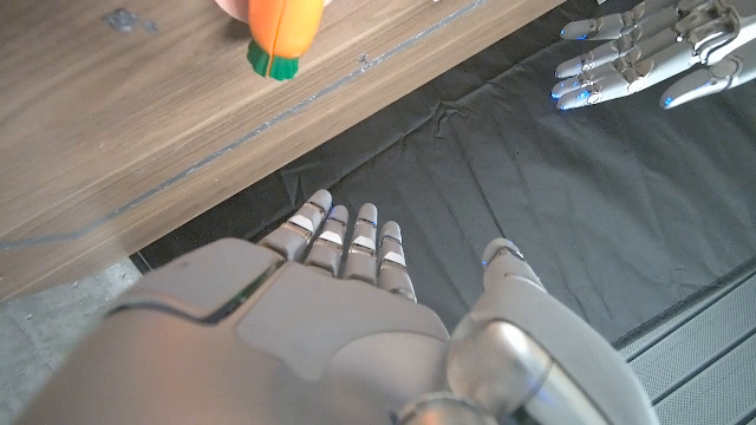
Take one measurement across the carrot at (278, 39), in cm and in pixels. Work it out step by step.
Physical span ~ 3.4 cm
Edges: (252, 39), (312, 40)
Span in pixels = sqrt((312 - 252)**2 + (40 - 39)**2) = 60 px
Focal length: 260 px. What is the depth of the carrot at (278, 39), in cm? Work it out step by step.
Depth = focal length * physical span / span in pixels = 260 * 3.4 / 60 = 14.7 cm
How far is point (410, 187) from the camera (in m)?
0.624
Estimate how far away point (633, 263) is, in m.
0.675
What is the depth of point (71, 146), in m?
0.193
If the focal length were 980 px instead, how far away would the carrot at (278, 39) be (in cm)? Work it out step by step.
Depth = focal length * physical span / span in pixels = 980 * 3.4 / 60 = 55.5 cm
